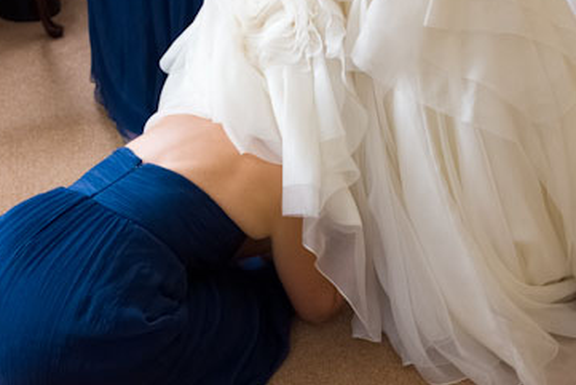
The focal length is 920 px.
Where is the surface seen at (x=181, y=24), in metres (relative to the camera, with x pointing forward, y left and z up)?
(2.38, 0.28, 0.44)

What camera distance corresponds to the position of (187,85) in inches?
73.8

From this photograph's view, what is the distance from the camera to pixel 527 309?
1888 millimetres

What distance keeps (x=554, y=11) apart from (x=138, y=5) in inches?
43.6

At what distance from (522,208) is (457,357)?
326mm

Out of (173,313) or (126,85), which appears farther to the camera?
(126,85)

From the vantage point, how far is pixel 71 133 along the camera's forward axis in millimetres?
2590

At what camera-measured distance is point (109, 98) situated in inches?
103

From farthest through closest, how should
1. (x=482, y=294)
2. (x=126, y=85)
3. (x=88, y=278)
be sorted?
(x=126, y=85), (x=482, y=294), (x=88, y=278)

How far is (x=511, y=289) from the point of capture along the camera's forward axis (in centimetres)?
187

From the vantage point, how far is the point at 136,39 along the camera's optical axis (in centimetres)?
247

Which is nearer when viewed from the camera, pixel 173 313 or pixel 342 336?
pixel 173 313

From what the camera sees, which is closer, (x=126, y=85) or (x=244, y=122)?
(x=244, y=122)

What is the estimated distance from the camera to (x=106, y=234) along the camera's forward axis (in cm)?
155

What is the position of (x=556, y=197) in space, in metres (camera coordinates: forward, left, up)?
(1.90, -0.55, -0.01)

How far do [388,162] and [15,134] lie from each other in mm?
1246

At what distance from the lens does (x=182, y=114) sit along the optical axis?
5.92 feet

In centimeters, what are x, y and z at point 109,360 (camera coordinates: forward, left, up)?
(152, 30, -28)

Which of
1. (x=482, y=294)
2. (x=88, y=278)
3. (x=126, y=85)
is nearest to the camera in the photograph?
(x=88, y=278)

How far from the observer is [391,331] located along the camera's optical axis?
190 cm

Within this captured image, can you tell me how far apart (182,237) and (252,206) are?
15cm

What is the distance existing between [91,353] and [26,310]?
0.13 m

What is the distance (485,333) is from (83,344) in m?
0.79
